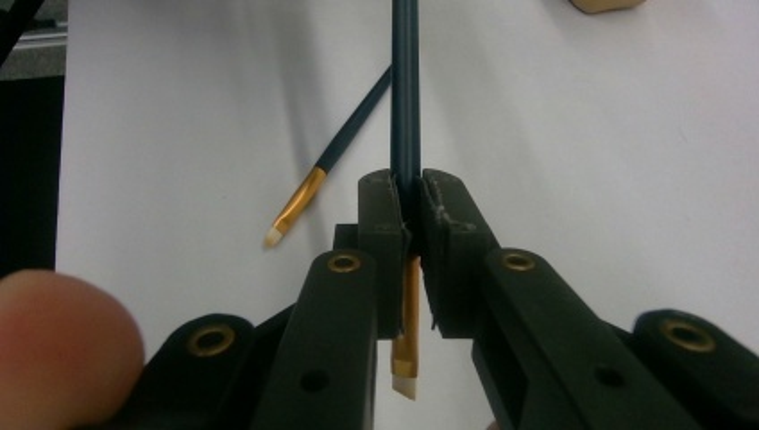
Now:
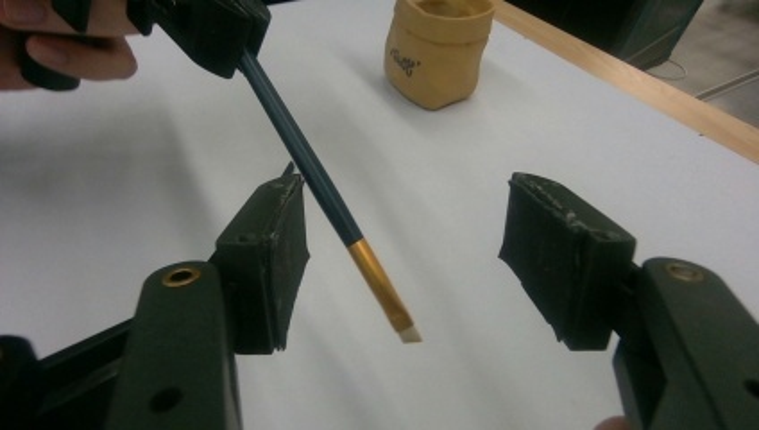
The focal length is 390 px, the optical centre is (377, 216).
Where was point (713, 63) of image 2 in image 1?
out of view
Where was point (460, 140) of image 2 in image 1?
[612, 61]
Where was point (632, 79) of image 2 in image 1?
out of view
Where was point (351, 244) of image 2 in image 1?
moved
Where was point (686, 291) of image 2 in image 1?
on the gripper
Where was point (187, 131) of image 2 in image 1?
out of view
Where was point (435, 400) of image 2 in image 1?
hidden
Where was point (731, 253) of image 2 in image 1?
out of view
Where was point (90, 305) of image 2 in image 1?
[184, 144]
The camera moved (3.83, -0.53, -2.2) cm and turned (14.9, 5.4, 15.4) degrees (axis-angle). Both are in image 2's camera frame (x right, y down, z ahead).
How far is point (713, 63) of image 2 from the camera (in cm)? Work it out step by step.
Match in image 1: out of view, so can't triangulate
Estimated depth ~ 197.0 cm
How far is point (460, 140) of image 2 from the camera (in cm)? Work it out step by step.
Match in image 1: (612, 61)
Lens distortion: small
Without the rotation = (612, 61) rotated by (-14.9, -5.4, -15.4) degrees = (519, 128)
Shift in x = 519 - 460 = 59 px
Pixels from centre = 519 - 377 = 142 px
Depth = (focal length * move right - pixels from centre * move ahead) / shift = (390 * 3.83 - 142 * (-2.2)) / 59 = (1493.7 - (-312.4)) / 59 = 1806.1 / 59 = 30.6 cm
